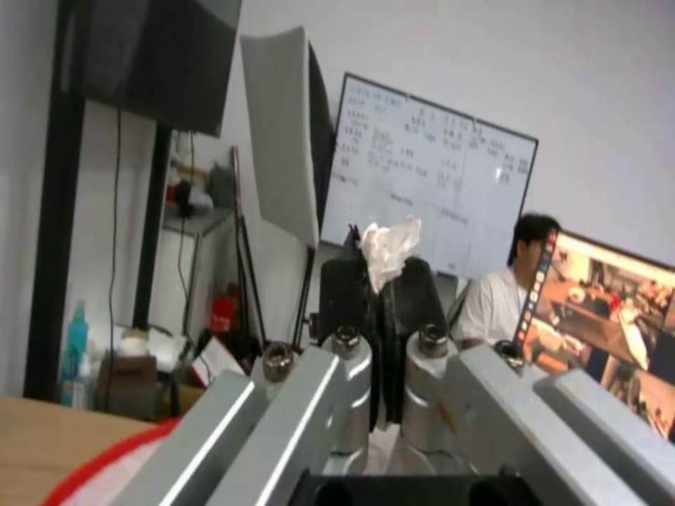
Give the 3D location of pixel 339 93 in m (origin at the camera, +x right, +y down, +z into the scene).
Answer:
(0.001, -0.869, 2.546)

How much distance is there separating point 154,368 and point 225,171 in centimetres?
170.0

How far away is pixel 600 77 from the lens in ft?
8.839

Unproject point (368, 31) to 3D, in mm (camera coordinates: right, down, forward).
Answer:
(217, -1196, 2503)

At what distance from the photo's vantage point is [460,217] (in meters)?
2.713

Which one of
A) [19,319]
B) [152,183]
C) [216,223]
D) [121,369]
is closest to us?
[19,319]

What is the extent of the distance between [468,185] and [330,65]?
126.8cm

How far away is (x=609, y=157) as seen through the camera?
279.1cm

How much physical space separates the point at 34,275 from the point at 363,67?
7.462ft

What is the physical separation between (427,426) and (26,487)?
2.023 feet

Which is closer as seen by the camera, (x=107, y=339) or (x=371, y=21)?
(x=107, y=339)

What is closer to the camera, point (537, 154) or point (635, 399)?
point (635, 399)

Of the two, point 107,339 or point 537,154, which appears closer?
point 107,339

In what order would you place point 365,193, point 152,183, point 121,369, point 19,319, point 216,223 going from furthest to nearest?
point 365,193, point 216,223, point 152,183, point 121,369, point 19,319

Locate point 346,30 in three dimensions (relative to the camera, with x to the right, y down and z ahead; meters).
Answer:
(0.052, -1.192, 2.488)

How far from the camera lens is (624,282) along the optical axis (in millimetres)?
1003

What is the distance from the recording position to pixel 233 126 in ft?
8.419

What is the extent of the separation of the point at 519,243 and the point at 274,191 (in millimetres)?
1296

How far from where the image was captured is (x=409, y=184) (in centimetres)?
261.5

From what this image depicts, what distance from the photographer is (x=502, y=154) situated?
8.791 feet

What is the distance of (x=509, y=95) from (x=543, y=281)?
193.8cm

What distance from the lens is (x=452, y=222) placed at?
106.65 inches

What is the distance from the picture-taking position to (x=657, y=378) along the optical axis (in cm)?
92.8
